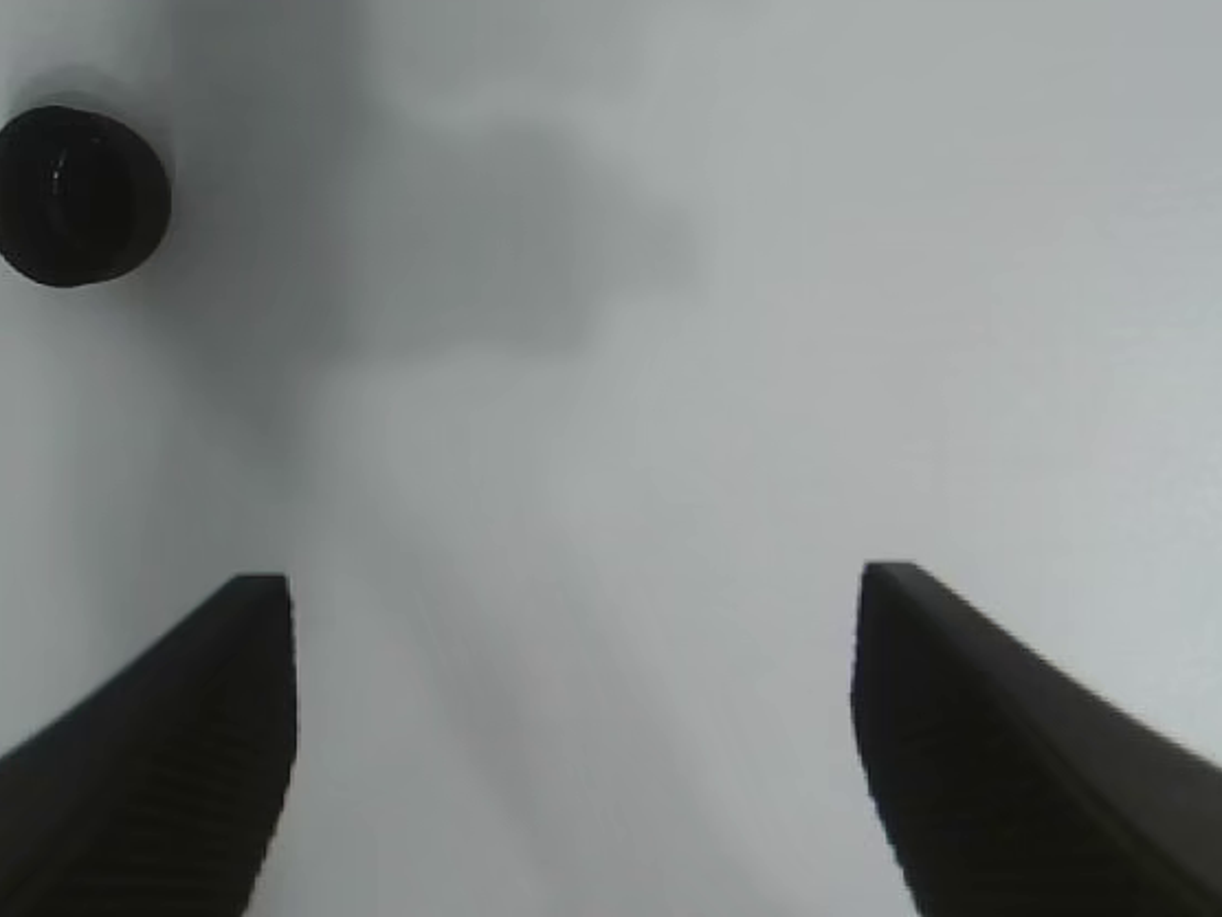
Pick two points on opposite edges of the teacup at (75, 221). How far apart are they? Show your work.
True size ≈ 5.0 cm
Edges: (75, 108), (75, 286)
Size in pixels = 286 − 108 = 178 px
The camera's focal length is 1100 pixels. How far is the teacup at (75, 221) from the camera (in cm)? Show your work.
Distance = focal length × true size / size in pixels = 1100 × 5.0 / 178 = 30.9 cm
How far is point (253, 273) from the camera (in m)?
0.334
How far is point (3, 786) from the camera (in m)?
0.078
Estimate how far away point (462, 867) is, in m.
0.345
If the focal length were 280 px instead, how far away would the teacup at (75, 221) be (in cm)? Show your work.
Distance = focal length × true size / size in pixels = 280 × 5.0 / 178 = 7.9 cm
